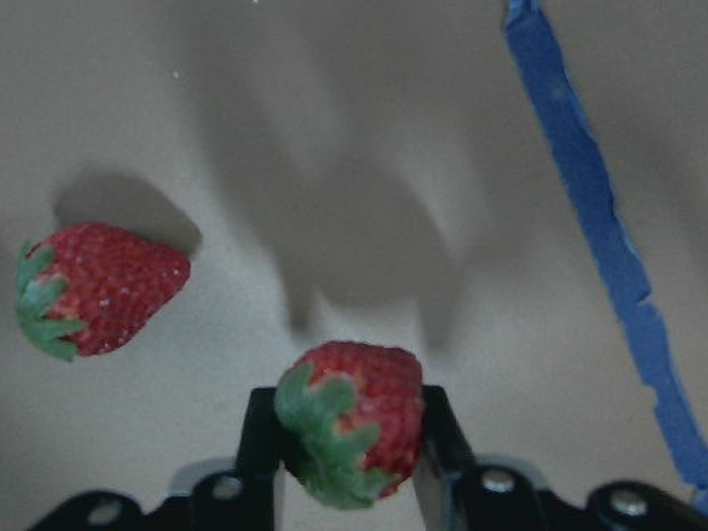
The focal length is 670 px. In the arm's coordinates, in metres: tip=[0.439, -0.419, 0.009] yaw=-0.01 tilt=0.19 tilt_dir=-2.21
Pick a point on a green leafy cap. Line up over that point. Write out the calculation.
Green leafy cap: pixel (38, 297)
Where the gripper would land: (344, 428)
Offset right in the picture ≈ -0.065 m
Offset up in the picture ≈ 0.039 m
Picture right, in the arm's axes = (cos(yaw), sin(yaw)) = (cos(-0.01), sin(-0.01)) = (1.000, -0.010)
Picture up, in the arm's axes = (-sin(yaw), cos(yaw)) = (0.010, 1.000)
Move = offset right * picture right + offset up * picture up = -0.065 * (1.000, -0.010) + 0.039 * (0.010, 1.000) = (-0.065, 0.040) m
Goal = tip + move = (0.439, -0.419) + (-0.065, 0.040) = (0.374, -0.379) m
Distance to move = sqrt((-0.065)^2 + 0.040^2) = 0.076 m
Lined up to begin with (within 0.02 m)? 0.076 >= 0.02, so no
